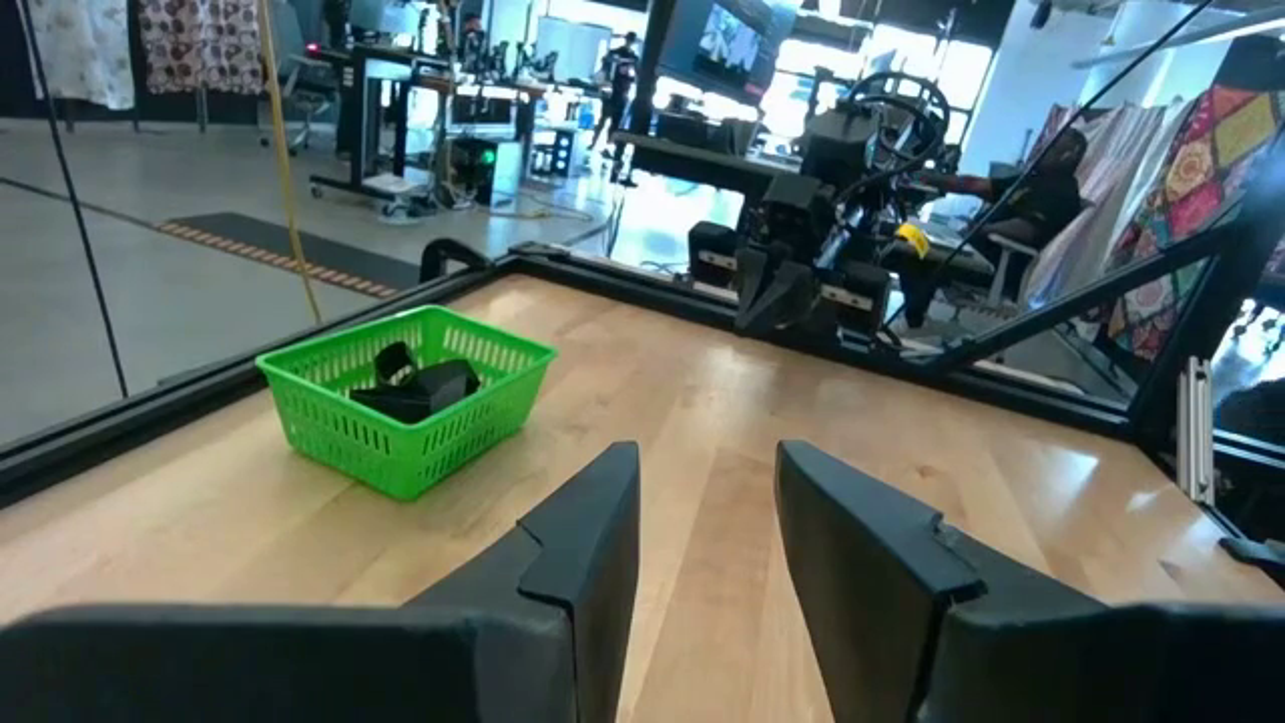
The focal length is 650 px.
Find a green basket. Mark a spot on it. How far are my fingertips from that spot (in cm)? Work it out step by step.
Where the fingertips would meet: at (708, 481), depth ≈ 11.0 cm
Green basket: at (398, 454), depth ≈ 36.2 cm
Forward = object depth - fingertip depth = 36.2 - 11.0 = 25.2 cm
Right of the fingertips ≈ -14.9 cm
Down from the fingertips ≈ 3.0 cm
Distance = √(forward² + right² + down²) = √(25.2² + (-14.9)² + 3.0²) = 29.4 cm
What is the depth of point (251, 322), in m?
2.32
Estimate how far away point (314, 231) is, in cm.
321.1
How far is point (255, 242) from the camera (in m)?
2.99
